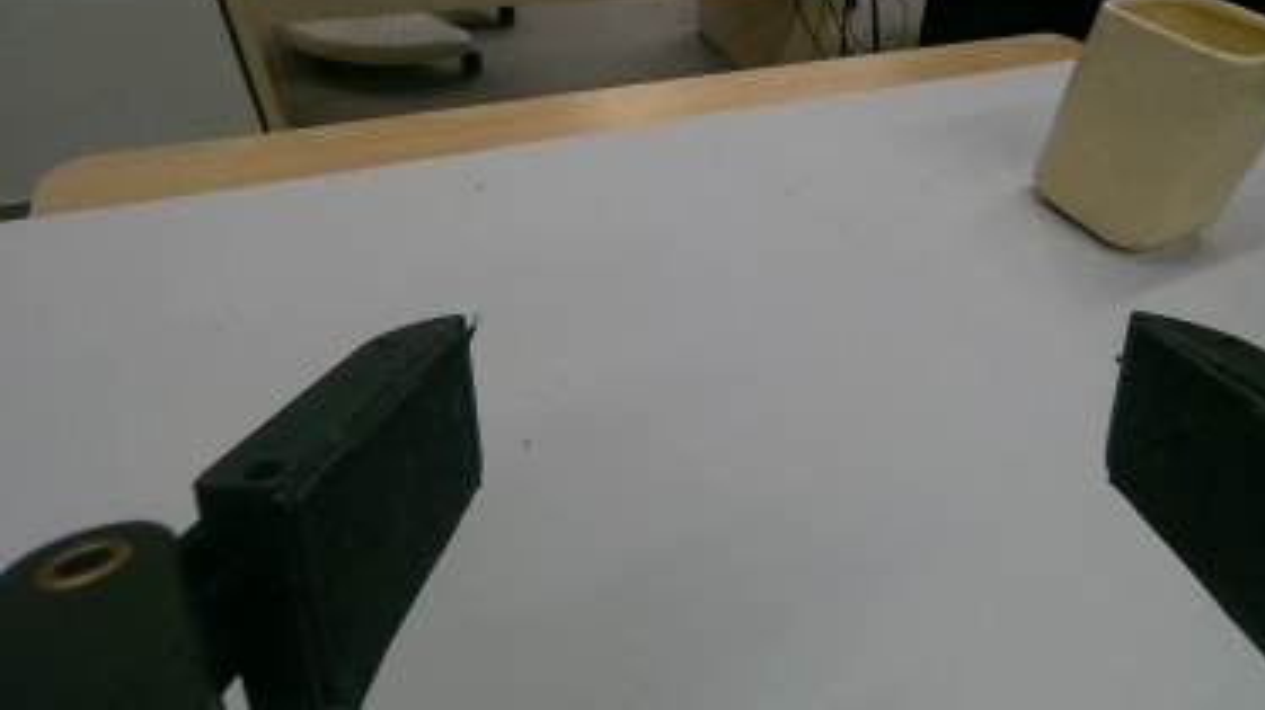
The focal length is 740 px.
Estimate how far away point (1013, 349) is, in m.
0.320
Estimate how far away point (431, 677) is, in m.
0.195
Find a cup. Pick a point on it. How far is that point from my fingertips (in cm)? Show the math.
Where the fingertips would meet: pixel (780, 353), depth ≈ 11.4 cm
Cup: pixel (1192, 72), depth ≈ 32.6 cm
Ahead = object depth - fingertip depth = 32.6 - 11.4 = 21.2 cm
Right of the fingertips ≈ 20.3 cm
Down from the fingertips ≈ -11.1 cm
Straight-line distance = sqrt(ahead^2 + right^2 + down^2) = sqrt(21.2^2 + 20.3^2 + (-11.1)^2) = 31.4 cm
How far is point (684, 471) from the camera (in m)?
0.256
